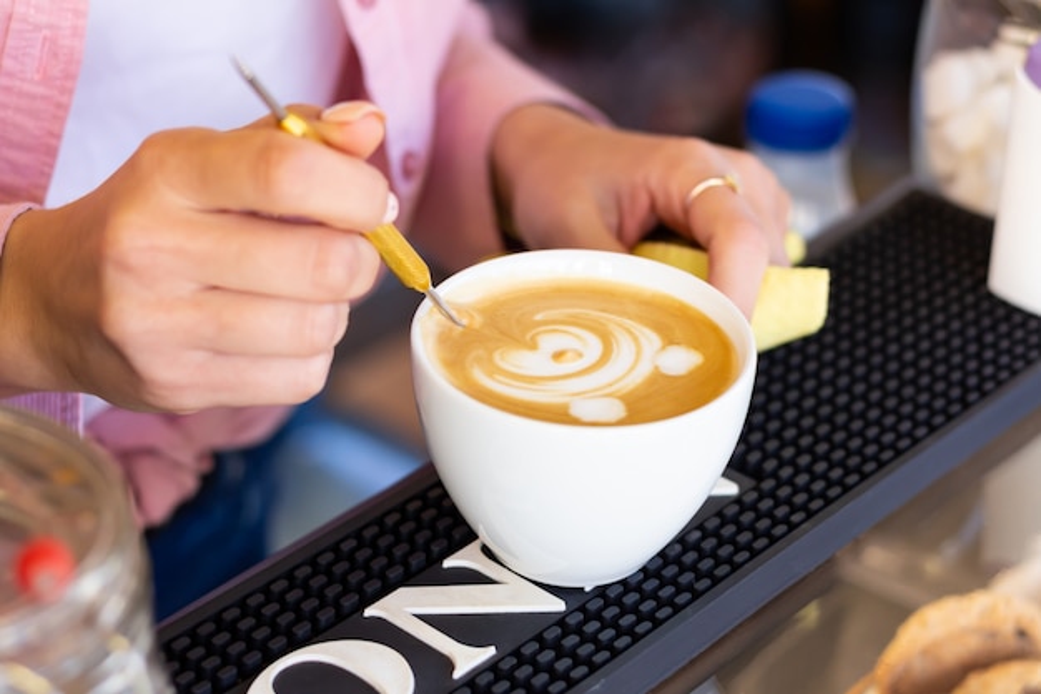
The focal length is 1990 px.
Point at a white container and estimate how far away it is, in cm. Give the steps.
Pixel: (805, 143)
Endpoints: (789, 72), (825, 225)
Size in the image = √((825 - 789)² + (225 - 72)²) = 157 px
True size ≈ 7.7 cm
Distance = focal length · true size / size in the image = 1990 · 7.7 / 157 = 97.6 cm
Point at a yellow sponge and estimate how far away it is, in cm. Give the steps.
Pixel: (777, 290)
Endpoints: (639, 243), (827, 313)
Size in the image = √((827 - 639)² + (313 - 243)²) = 201 px
True size ≈ 7.0 cm
Distance = focal length · true size / size in the image = 1990 · 7.0 / 201 = 69.3 cm
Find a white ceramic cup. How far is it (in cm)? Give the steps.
Pixel: (577, 466)
Endpoints: (468, 520), (744, 320)
Size in the image = √((744 - 468)² + (520 - 320)²) = 341 px
True size ≈ 9.8 cm
Distance = focal length · true size / size in the image = 1990 · 9.8 / 341 = 57.2 cm
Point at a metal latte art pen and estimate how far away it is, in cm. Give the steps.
Pixel: (379, 235)
Endpoints: (236, 59), (459, 325)
Size in the image = √((459 - 236)² + (325 - 59)²) = 347 px
True size ≈ 10.1 cm
Distance = focal length · true size / size in the image = 1990 · 10.1 / 347 = 57.9 cm
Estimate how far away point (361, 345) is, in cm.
89.1
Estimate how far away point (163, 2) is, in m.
0.737
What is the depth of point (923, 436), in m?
0.671
